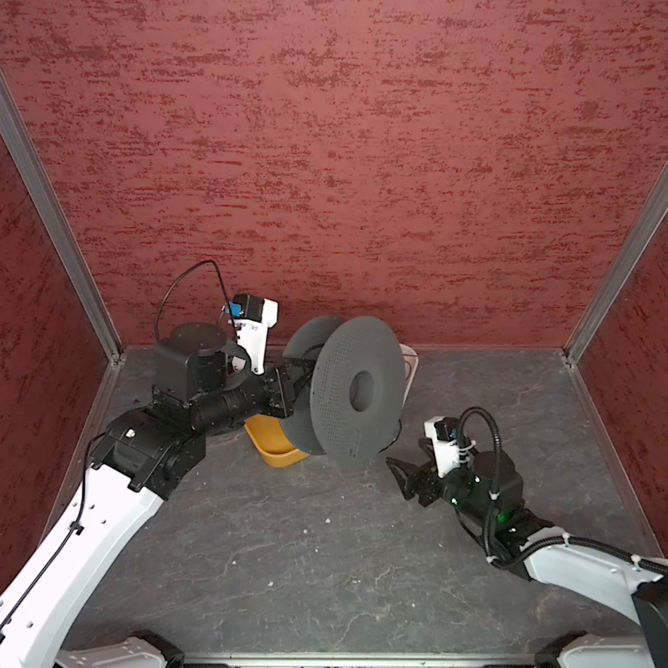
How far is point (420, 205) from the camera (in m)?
0.96
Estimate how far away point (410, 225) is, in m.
0.98
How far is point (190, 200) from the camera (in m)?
0.95
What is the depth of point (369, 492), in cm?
98.5
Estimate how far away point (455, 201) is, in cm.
94.7
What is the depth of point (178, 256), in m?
1.06
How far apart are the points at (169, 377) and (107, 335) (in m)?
0.86
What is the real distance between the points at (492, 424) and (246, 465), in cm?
57.2
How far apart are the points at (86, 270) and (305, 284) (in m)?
0.50
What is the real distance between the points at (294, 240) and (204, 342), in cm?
61.3
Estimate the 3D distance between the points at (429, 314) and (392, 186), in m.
0.35
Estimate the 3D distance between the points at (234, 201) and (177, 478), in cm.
66.8
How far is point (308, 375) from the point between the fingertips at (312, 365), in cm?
2.2
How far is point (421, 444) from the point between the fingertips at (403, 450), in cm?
3.9
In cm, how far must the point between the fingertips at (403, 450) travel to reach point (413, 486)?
9.8
